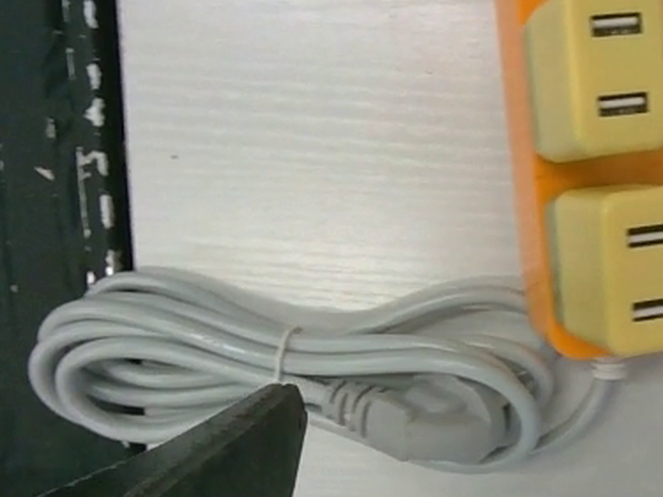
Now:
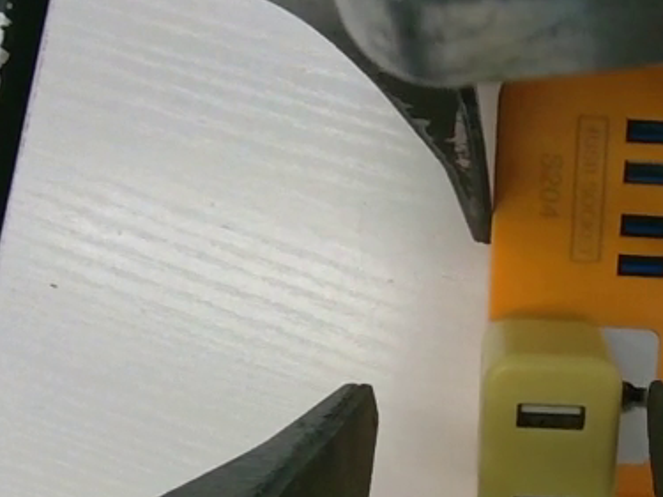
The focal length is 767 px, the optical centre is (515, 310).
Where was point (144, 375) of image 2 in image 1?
[260, 209]
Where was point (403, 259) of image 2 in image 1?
[434, 51]
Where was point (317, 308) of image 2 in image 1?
[378, 113]
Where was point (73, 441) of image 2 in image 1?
[221, 278]
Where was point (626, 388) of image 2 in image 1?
hidden
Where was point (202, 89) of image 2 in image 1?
out of view
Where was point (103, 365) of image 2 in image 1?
[228, 209]
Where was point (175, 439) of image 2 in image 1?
[298, 254]
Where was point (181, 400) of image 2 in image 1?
[294, 221]
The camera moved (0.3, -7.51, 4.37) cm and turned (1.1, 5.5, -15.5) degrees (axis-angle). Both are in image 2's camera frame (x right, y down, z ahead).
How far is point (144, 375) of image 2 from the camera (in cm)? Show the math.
Same point in image 1: (260, 209)
Lens distortion: small
Without the rotation = (260, 209) rotated by (-1.1, -5.5, 15.5) degrees = (213, 144)
Shift in y = 144 - 375 = -231 px
Pixels from centre = 144 - 310 = -166 px
Depth = (focal length · move down - pixels from centre · move ahead) / shift = (767 · (-7.51) - (-166) · 4.37) / (-231) = (-5760.17 - (-725.42)) / (-231) = -5034.75 / (-231) = 21.8 cm
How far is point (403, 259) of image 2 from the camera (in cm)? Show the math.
Same point in image 1: (434, 51)
Lens distortion: small
Without the rotation = (434, 51) rotated by (-1.1, -5.5, 15.5) degrees = (431, 42)
Shift in y = 42 - 259 = -217 px
Pixels from centre = 42 - 310 = -268 px
Depth = (focal length · move down - pixels from centre · move ahead) / shift = (767 · (-7.51) - (-268) · 4.37) / (-217) = (-5760.17 - (-1171.16)) / (-217) = -4589.01 / (-217) = 21.1 cm
